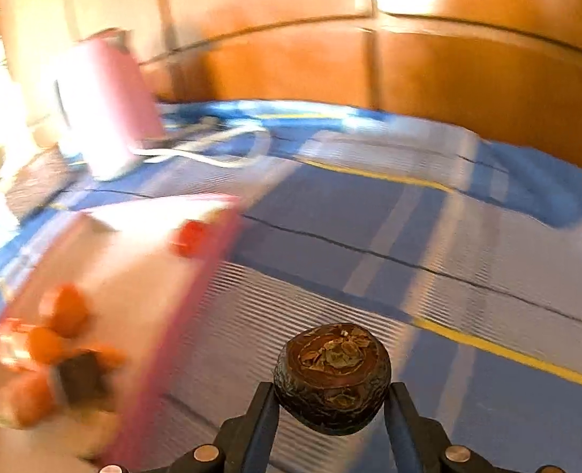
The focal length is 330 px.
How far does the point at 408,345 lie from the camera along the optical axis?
0.166 metres

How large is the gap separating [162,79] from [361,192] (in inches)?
21.10

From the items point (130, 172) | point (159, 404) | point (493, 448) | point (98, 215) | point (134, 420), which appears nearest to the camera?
point (493, 448)

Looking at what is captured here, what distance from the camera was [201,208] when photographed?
0.899ft

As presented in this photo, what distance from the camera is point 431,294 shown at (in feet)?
0.635

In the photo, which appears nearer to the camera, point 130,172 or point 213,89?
point 130,172

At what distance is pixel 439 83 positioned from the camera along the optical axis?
0.366m

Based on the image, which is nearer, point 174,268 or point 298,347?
point 298,347

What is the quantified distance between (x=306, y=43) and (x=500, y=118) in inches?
11.22

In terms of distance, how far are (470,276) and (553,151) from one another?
0.926ft

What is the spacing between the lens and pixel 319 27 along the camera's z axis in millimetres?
405

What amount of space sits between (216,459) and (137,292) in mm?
189

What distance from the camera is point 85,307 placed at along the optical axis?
0.211 meters

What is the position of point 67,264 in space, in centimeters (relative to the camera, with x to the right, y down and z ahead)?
(-23.0, 1.6, 28.1)

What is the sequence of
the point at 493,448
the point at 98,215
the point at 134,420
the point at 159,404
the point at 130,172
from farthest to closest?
1. the point at 130,172
2. the point at 98,215
3. the point at 159,404
4. the point at 134,420
5. the point at 493,448

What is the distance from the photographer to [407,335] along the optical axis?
6.77 inches

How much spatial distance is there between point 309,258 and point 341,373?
0.137 m

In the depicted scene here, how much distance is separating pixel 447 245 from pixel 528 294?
0.072m

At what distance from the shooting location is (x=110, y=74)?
15.83 inches

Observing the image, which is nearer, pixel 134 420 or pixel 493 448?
pixel 493 448

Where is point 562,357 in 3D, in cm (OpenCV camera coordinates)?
(15.9, 6.3, 13.5)

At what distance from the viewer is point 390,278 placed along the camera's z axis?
0.210 meters

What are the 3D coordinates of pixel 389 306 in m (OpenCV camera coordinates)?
(0.060, 0.042, 0.191)
